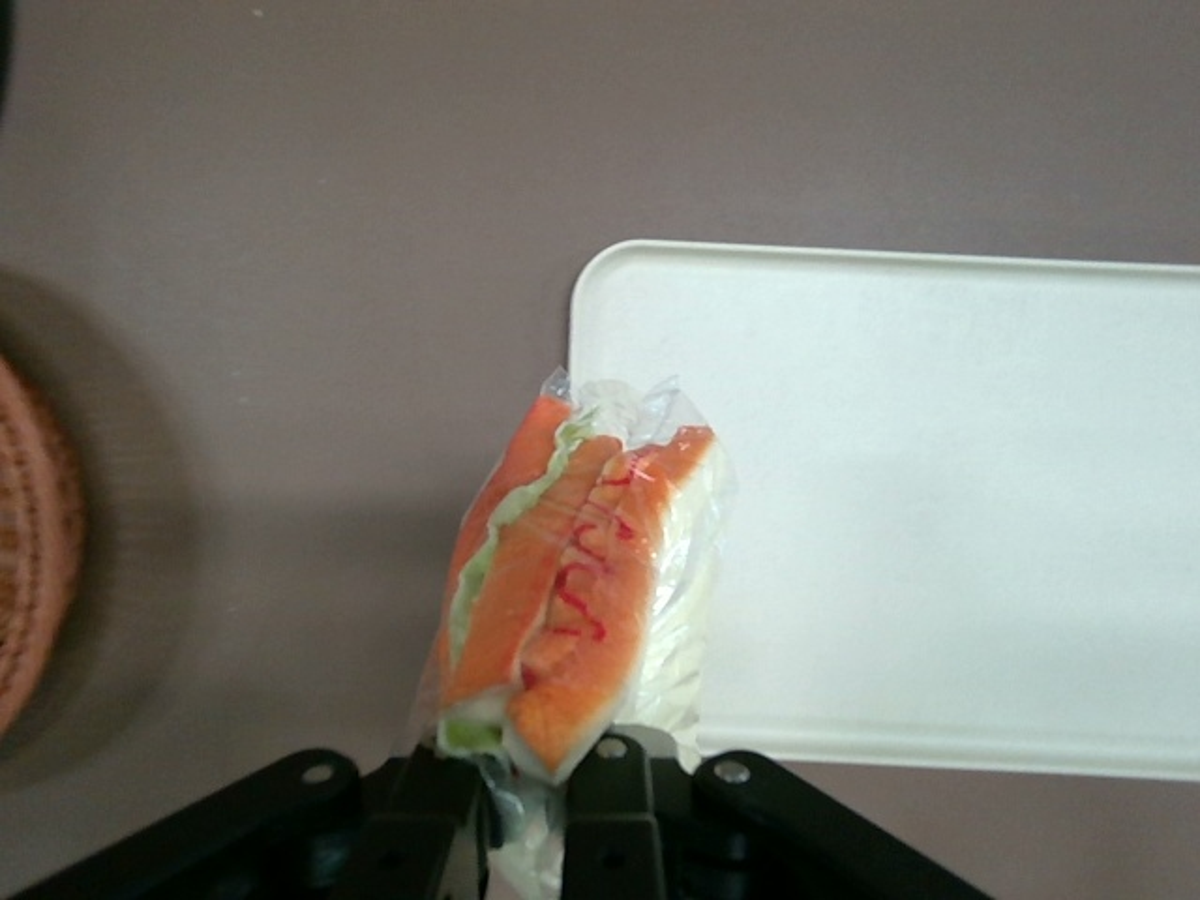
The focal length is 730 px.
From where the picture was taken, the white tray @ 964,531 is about 38.1 centimeters away.
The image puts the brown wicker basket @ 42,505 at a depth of 33.1 centimeters.
